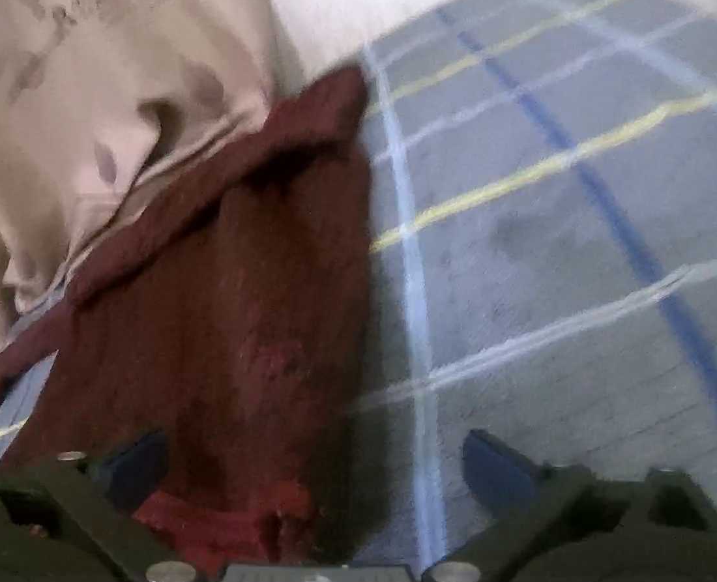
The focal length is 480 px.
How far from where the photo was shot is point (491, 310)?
0.643ft

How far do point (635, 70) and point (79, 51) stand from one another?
70.8 centimetres

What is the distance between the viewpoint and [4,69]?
1.975 ft

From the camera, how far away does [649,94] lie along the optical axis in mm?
230

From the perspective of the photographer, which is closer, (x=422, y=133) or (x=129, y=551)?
(x=129, y=551)

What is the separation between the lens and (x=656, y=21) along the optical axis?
285 millimetres

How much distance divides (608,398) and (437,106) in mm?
294

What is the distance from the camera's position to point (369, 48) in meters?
0.57

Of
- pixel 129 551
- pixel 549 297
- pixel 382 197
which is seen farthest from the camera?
pixel 382 197

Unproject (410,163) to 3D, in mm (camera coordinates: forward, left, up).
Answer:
(326, -37, 88)

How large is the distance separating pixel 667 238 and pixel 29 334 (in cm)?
75.5

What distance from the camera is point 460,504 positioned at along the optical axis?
14.4 cm

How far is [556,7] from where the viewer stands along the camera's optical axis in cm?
39.4

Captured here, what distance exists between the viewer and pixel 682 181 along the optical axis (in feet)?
0.58

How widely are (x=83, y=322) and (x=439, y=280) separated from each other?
1.321ft

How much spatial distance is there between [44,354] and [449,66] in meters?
0.59

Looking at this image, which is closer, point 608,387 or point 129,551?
point 129,551

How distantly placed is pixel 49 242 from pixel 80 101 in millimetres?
269

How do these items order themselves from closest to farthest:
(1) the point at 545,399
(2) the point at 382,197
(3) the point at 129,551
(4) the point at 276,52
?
(3) the point at 129,551
(1) the point at 545,399
(2) the point at 382,197
(4) the point at 276,52

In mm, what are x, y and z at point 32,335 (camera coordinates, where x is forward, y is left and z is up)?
(587, 472, -60)

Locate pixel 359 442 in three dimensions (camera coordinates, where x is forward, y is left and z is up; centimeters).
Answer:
(18.4, -0.1, -5.9)

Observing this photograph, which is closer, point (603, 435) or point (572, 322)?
point (603, 435)

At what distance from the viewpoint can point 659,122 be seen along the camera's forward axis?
21.0 centimetres
